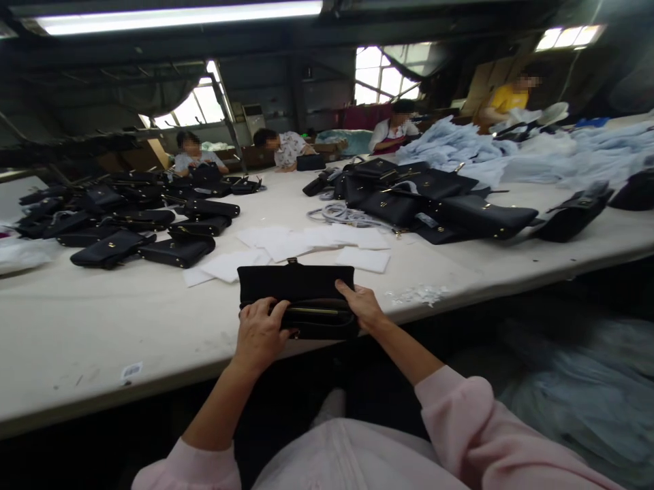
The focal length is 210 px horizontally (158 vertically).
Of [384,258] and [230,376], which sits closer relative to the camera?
[230,376]

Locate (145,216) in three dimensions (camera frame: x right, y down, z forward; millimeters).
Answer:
(-928, -196, 957)

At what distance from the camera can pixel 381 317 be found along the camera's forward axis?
14.90 inches

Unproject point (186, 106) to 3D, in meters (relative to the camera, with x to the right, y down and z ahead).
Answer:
(-3.354, -4.389, 4.567)

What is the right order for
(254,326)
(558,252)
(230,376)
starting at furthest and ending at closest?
1. (558,252)
2. (254,326)
3. (230,376)

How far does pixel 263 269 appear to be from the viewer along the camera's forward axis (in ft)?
1.374

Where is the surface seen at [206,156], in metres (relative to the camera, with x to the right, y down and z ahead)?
(-1.082, -1.048, 1.744)

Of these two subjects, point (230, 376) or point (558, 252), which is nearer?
point (230, 376)

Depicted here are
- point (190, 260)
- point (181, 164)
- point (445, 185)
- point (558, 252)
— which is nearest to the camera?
point (190, 260)

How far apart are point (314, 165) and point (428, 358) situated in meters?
1.740

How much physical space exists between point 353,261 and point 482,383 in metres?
0.429

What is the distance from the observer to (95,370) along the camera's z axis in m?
0.404

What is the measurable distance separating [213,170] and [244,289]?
5.403 feet

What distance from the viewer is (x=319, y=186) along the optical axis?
1.186 m

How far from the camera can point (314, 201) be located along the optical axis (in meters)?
1.158

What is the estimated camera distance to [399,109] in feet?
6.397

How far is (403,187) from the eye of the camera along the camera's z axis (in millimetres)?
910

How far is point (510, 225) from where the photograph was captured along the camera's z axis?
68.9 centimetres

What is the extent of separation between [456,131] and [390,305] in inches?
56.35

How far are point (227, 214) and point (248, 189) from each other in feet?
1.517

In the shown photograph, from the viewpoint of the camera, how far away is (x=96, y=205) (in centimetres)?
97.2

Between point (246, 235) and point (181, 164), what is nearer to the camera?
point (246, 235)

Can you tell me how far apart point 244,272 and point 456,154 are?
1433 millimetres
